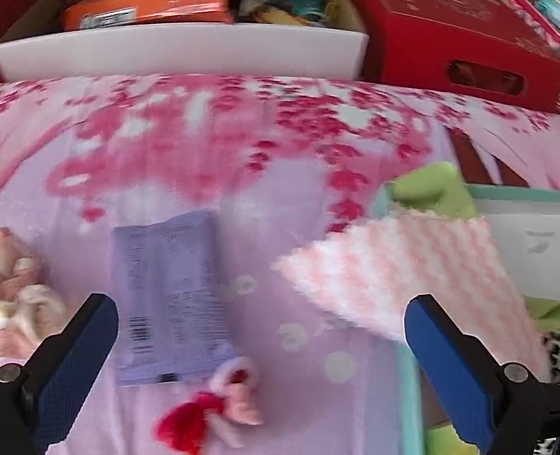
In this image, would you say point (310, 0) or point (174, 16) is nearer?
point (174, 16)

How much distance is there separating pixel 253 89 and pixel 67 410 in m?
0.292

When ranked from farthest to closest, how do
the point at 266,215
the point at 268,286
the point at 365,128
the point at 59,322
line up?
the point at 365,128, the point at 266,215, the point at 268,286, the point at 59,322

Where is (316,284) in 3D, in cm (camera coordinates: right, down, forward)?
(1.9, 3.0, 18.6)

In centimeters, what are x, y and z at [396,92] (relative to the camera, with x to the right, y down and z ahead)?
(11.7, -13.1, 32.5)

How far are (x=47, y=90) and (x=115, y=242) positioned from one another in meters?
0.205

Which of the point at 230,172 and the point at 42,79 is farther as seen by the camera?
the point at 42,79

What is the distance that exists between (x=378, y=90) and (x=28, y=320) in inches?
13.31

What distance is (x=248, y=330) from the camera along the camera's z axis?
0.633 ft

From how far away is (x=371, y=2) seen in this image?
38.2 centimetres

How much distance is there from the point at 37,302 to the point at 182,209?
0.111 m

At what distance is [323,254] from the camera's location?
0.192m

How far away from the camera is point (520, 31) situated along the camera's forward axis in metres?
0.411

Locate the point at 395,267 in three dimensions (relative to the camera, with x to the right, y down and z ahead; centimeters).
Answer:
(5.7, 2.0, 17.3)

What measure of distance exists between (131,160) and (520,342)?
273mm

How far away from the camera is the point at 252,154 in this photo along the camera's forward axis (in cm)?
26.0

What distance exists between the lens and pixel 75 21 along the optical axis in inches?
12.98

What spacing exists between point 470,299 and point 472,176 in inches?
6.13

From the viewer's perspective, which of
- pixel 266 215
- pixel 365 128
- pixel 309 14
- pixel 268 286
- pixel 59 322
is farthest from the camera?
pixel 309 14

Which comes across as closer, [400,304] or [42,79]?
[400,304]

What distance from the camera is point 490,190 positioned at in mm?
235

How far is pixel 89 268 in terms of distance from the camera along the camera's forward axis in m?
0.197

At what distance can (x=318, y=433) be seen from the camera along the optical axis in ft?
0.546
